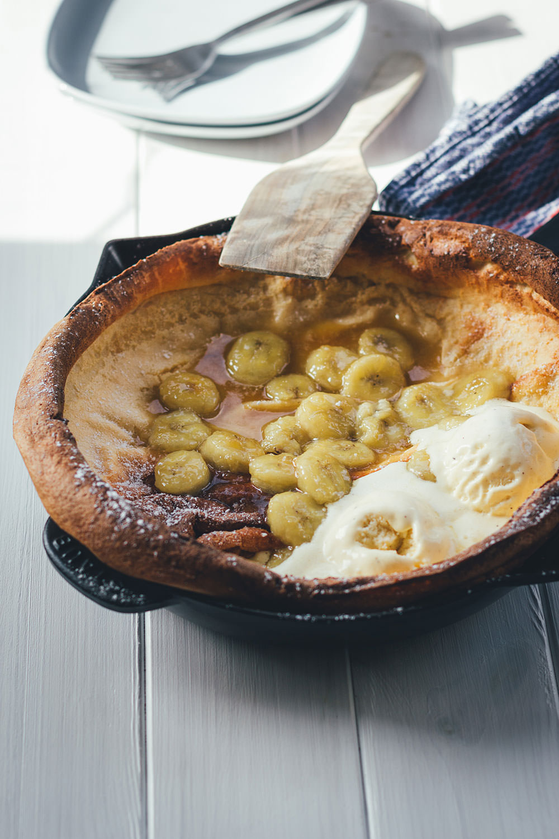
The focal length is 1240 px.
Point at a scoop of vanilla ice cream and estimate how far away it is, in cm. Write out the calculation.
Location: (388, 533)
Edges: (322, 537), (448, 530)
Size in pixels = sqrt((448 - 322)^2 + (537 - 530)^2) = 126 px
Real size: about 6.5 cm
Depth = focal length * real size / size in pixels = 1240 * 6.5 / 126 = 64.0 cm
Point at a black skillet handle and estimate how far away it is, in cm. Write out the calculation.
Location: (102, 575)
Edges: (43, 542), (160, 607)
Size in pixels = sqrt((160 - 43)^2 + (607 - 542)^2) = 134 px
Real size: about 6.7 cm
Depth = focal length * real size / size in pixels = 1240 * 6.7 / 134 = 62.0 cm
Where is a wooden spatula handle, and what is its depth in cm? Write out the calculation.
Location: (380, 100)
Edges: (332, 149), (418, 55)
Size in pixels = sqrt((418 - 332)^2 + (149 - 55)^2) = 127 px
Real size: about 9.9 cm
Depth = focal length * real size / size in pixels = 1240 * 9.9 / 127 = 96.7 cm
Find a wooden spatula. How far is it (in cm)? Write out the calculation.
Location: (320, 189)
Edges: (258, 271), (419, 58)
Size in pixels = sqrt((419 - 258)^2 + (271 - 58)^2) = 267 px
Real size: about 16.7 cm
Depth = focal length * real size / size in pixels = 1240 * 16.7 / 267 = 77.6 cm
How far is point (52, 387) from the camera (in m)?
0.670
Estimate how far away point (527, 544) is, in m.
0.609
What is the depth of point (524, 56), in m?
1.039
